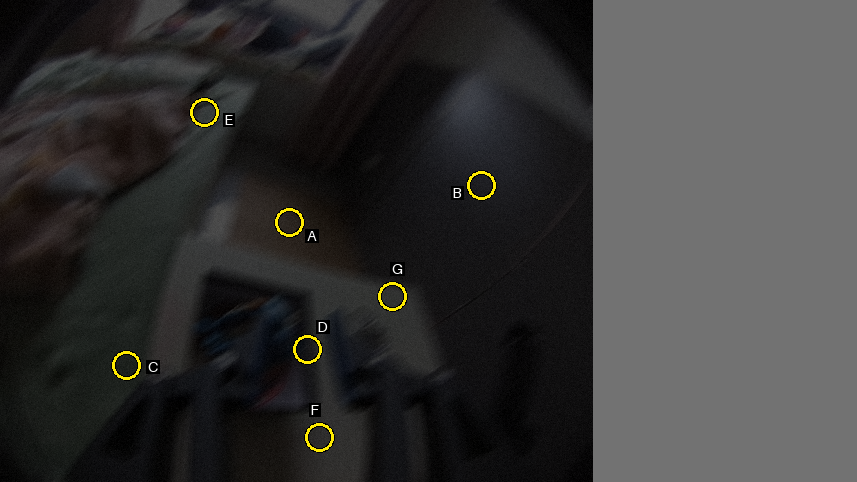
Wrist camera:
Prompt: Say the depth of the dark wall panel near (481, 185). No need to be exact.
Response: 23 inches

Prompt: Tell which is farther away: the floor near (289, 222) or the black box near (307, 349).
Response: the floor

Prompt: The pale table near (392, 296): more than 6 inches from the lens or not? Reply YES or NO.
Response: YES

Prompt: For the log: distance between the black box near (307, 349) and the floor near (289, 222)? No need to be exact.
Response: 38 inches

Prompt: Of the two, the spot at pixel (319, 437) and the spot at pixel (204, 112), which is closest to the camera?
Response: the spot at pixel (319, 437)

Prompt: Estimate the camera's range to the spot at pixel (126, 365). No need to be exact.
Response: 6 inches

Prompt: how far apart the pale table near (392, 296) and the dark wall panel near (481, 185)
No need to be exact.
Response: 25 inches

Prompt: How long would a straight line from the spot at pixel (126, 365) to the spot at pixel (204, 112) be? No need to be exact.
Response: 27 inches

